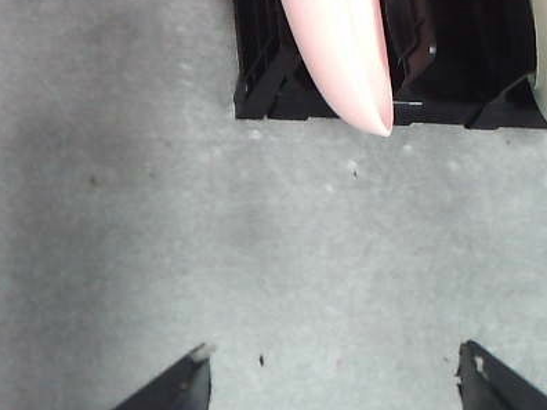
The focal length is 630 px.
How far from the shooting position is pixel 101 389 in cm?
30.0

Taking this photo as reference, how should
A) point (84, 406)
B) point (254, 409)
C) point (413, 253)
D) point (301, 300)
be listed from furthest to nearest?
point (413, 253) → point (301, 300) → point (254, 409) → point (84, 406)

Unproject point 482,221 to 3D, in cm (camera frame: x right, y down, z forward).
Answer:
(13.3, 1.1, 38.9)

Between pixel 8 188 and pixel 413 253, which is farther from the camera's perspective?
pixel 413 253

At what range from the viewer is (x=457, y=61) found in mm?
394

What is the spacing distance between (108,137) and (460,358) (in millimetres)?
251

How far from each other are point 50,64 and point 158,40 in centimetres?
5.8

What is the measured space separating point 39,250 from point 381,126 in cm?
17.1

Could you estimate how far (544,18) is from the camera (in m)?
0.29

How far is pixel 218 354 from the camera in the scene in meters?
0.32

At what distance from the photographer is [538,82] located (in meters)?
0.33

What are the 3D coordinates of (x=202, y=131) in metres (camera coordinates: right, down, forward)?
(-0.039, -0.040, 0.350)

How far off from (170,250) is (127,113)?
7.6 cm

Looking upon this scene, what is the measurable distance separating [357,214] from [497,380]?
0.27 metres

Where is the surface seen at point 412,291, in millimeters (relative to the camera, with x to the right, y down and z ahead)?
(81, 51, 362)

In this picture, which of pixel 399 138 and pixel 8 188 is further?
pixel 399 138

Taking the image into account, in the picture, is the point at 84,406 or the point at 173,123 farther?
the point at 173,123

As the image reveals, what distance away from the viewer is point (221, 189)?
0.34m

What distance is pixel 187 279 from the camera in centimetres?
32.5

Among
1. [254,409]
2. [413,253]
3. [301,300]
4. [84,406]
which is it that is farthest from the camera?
[413,253]

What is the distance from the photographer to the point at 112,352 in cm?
30.6

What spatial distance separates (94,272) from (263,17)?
0.494 ft

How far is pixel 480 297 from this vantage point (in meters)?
0.37
